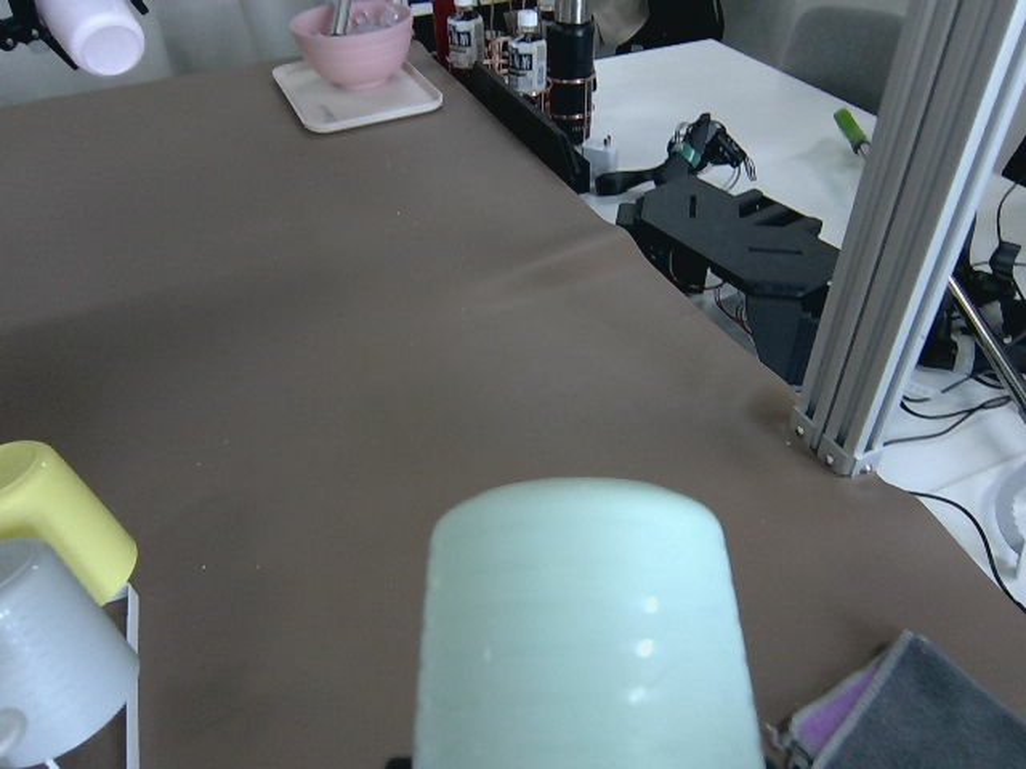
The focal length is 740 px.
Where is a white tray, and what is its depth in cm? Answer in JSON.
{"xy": [326, 108], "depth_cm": 115.8}
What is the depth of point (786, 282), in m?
0.724
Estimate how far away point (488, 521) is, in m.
0.121
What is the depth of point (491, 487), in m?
0.565
